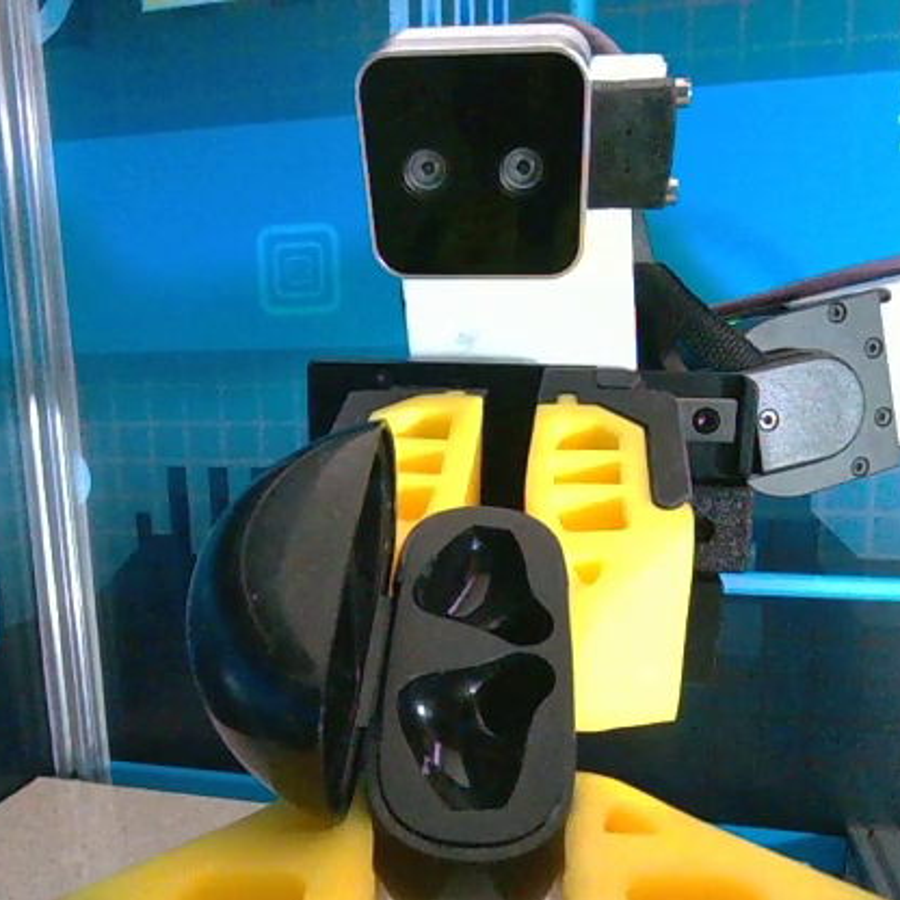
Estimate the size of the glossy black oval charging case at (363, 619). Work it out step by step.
Actual span ~ 4.2 cm
Endpoints: (235, 507), (569, 799)
Span in the image = sqrt((569 - 235)**2 + (799 - 507)**2) = 444 px
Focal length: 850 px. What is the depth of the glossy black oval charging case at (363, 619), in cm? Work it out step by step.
Depth = focal length * actual span / span in the image = 850 * 4.2 / 444 = 8.0 cm
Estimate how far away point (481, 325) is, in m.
0.19
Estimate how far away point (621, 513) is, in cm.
12.7
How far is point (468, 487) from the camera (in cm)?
13.2
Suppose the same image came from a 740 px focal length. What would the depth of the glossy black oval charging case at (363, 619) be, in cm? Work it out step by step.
Depth = focal length * actual span / span in the image = 740 * 4.2 / 444 = 7.0 cm
